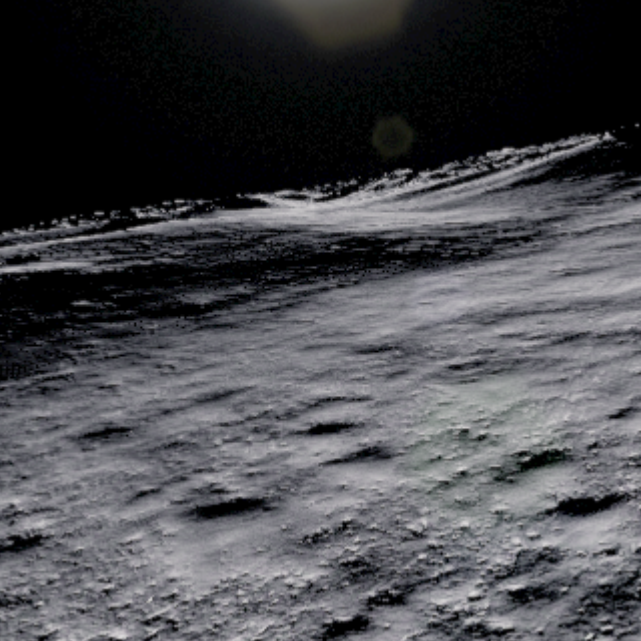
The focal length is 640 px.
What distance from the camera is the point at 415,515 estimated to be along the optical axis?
648 centimetres

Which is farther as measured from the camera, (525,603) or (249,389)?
(249,389)

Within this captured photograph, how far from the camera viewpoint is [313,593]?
5775 mm

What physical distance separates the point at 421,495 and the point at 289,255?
55.6 feet

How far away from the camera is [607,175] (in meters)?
30.6

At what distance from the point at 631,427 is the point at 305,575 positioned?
374 cm

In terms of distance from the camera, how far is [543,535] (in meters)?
5.59

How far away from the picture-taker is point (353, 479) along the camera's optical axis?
24.8 ft

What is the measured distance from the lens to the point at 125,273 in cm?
2409

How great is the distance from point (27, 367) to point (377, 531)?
12575mm

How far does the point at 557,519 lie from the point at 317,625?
217cm

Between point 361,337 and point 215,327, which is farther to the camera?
point 215,327

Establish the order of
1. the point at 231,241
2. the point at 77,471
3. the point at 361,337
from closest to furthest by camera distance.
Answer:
the point at 77,471, the point at 361,337, the point at 231,241

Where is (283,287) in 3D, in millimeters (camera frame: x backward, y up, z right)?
(-19601, 1106, -1024)

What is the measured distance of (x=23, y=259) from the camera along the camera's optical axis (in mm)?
28303

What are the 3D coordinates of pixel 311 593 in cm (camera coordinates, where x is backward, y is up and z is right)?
(-578, -216, -2)

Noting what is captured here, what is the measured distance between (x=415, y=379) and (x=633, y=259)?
7.86 meters

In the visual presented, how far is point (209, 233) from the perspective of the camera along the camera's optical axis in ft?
97.3

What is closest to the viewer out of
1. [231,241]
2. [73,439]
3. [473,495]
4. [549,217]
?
[473,495]

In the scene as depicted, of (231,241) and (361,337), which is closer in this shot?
(361,337)

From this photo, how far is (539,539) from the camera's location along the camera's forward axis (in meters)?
5.55

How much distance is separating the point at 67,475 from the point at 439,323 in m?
6.92

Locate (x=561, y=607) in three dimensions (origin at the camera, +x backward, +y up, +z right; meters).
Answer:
(-4.71, -1.97, 1.71)
